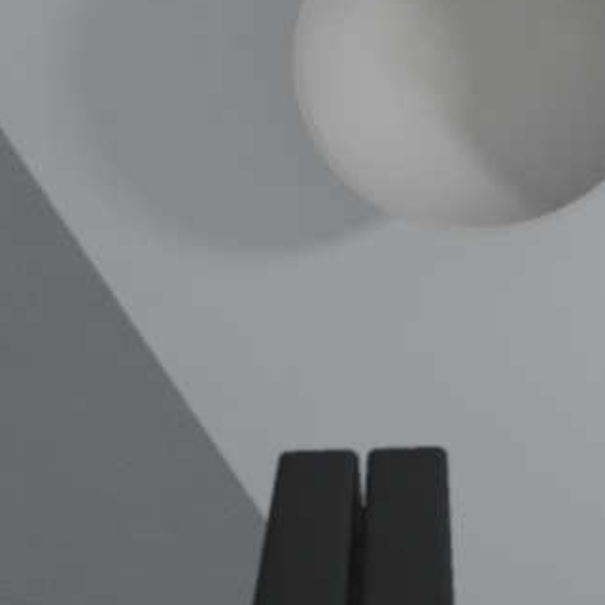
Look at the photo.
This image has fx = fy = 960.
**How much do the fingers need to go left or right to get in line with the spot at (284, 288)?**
Left 1.6 inches

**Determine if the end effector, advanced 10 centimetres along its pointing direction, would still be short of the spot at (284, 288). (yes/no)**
Yes

